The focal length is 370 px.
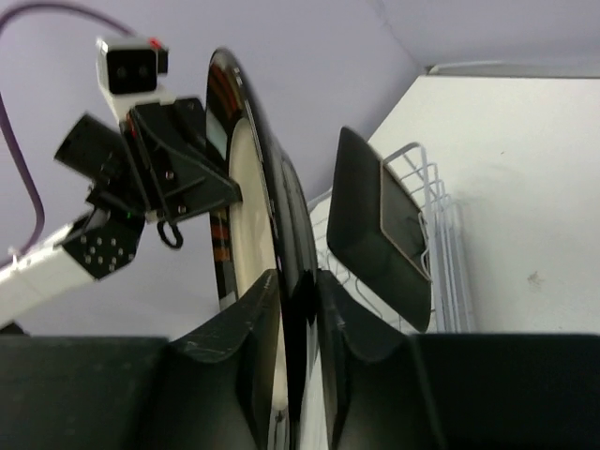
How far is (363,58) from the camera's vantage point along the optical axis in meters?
0.77

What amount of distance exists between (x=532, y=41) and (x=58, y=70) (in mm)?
736

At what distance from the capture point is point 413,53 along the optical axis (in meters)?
0.79

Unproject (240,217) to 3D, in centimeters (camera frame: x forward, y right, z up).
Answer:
(27.1, -4.1, 0.4)

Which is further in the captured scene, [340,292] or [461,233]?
[461,233]

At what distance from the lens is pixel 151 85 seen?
0.32 m

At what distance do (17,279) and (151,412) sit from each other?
456mm

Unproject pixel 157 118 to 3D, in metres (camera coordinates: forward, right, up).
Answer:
(0.295, -0.111, 0.084)

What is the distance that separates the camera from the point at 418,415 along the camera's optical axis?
0.095 feet

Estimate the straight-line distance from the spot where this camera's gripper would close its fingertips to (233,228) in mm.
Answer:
141

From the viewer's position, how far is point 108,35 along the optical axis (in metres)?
0.60

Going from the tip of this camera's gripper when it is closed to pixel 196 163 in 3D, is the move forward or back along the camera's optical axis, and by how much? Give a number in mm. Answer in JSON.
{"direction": "forward", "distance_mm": 128}

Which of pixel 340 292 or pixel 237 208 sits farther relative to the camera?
pixel 237 208

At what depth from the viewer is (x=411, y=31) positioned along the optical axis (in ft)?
2.36

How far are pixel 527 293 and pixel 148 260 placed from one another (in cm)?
68.6

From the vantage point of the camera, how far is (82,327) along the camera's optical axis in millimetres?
789

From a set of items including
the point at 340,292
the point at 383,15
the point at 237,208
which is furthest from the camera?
the point at 383,15

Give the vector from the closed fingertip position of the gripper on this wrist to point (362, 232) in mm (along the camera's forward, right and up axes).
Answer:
(182, 59, 12)

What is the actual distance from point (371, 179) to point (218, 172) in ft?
0.56

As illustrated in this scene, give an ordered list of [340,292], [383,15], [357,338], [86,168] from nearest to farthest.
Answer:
[357,338], [340,292], [86,168], [383,15]

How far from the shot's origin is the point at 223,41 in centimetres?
67.5

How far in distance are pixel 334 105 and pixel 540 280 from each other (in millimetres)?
540

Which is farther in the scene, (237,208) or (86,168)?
(86,168)

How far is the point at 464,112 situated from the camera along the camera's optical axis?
61.0 centimetres

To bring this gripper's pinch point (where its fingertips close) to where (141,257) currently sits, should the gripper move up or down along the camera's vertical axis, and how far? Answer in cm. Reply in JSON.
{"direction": "down", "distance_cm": 5.0}

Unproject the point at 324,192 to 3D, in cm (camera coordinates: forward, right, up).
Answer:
(85.1, 6.5, 7.1)

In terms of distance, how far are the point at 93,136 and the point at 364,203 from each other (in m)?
0.26
